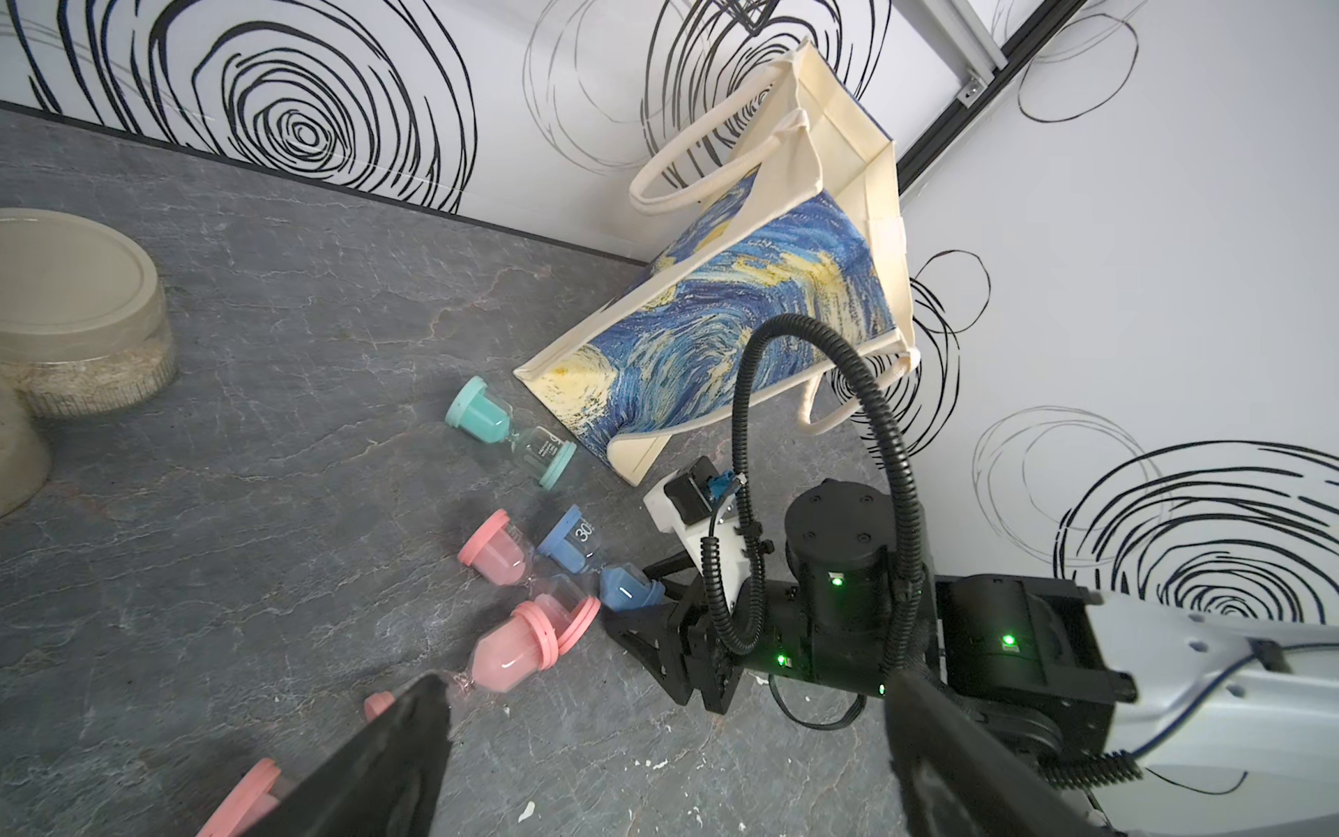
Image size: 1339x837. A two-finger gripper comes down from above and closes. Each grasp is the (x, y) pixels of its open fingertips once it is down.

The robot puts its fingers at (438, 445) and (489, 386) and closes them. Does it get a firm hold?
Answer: Yes

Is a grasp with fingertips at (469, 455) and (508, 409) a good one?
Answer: Yes

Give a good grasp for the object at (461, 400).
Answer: [[437, 418], [514, 426]]

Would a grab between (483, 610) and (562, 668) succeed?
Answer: No

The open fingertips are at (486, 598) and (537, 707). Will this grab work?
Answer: Yes

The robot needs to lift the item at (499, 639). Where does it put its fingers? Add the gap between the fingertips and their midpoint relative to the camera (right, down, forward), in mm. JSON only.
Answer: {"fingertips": [[481, 616], [532, 698]], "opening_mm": 61, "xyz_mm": [-106, 145, 311]}

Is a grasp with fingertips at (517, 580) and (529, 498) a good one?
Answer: No

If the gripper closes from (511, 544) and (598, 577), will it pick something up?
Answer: No

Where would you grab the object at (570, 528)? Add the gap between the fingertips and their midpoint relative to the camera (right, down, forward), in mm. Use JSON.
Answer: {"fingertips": [[548, 596], [568, 502]], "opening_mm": 77, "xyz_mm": [-85, 92, 374]}

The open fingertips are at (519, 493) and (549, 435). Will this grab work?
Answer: Yes

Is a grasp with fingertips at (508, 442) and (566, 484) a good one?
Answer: Yes

